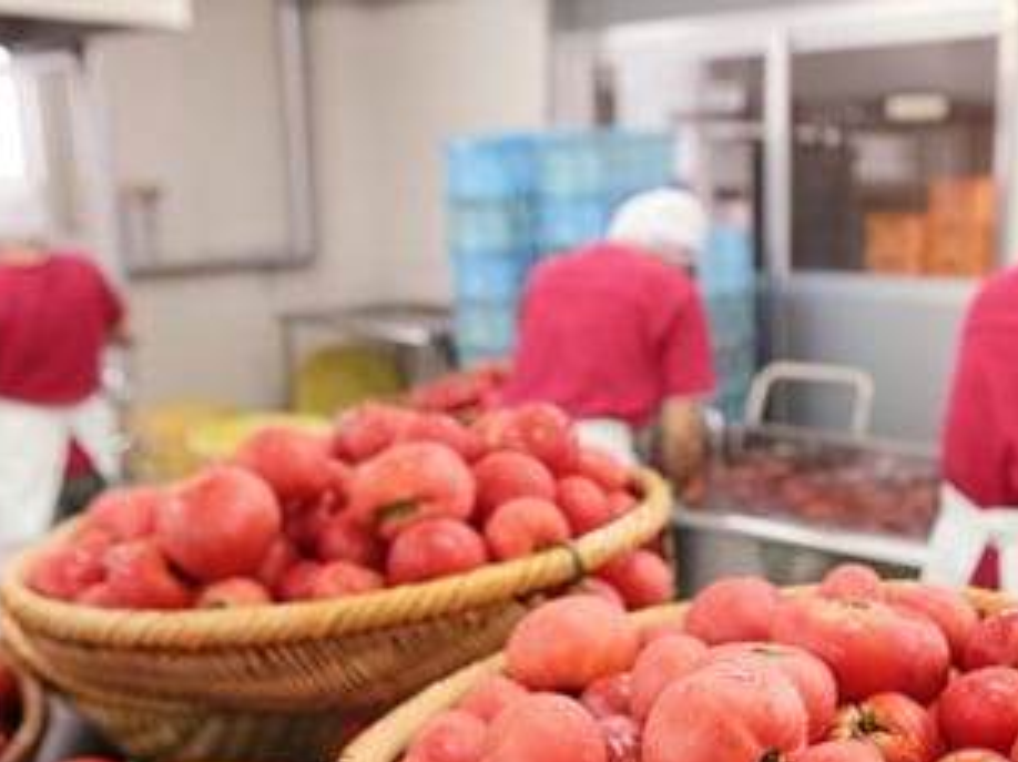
[INFO] the wicker basket seen at 287,650 depth: 2.00 metres
